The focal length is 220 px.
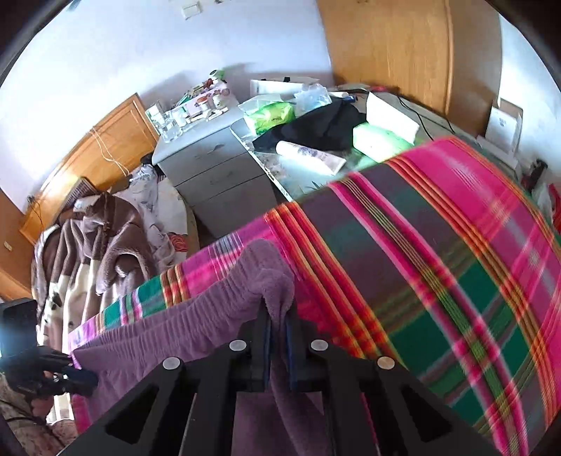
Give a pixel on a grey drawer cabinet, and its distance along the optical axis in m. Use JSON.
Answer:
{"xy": [214, 176], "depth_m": 0.837}

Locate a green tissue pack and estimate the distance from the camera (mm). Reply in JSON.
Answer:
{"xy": [271, 114], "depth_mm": 525}

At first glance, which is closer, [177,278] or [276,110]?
[177,278]

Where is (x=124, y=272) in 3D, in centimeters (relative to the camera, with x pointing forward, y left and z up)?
(46.5, 41.1, -6.8)

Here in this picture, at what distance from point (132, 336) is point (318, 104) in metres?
0.706

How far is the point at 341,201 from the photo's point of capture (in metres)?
0.195

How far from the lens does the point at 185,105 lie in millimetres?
750

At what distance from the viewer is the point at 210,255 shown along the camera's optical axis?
0.200 metres

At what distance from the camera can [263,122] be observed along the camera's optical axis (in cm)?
53.2

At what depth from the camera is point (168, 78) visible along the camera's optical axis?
2.436 feet

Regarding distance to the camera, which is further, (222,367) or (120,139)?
(120,139)

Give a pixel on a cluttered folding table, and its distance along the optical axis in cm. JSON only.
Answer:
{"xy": [276, 171], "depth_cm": 44.1}

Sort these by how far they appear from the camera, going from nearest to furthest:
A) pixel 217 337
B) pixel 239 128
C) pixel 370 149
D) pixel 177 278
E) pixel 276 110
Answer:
pixel 217 337
pixel 177 278
pixel 370 149
pixel 276 110
pixel 239 128

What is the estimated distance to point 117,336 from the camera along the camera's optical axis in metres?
0.155

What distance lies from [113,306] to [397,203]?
34.2cm

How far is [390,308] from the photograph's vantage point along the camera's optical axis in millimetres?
137

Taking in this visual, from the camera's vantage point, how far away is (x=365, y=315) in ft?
0.456

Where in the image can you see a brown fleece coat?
(92, 241)

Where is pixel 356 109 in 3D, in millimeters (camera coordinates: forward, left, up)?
(476, -212, 376)

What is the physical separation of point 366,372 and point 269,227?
156mm

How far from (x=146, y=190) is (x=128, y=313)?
76.2 cm
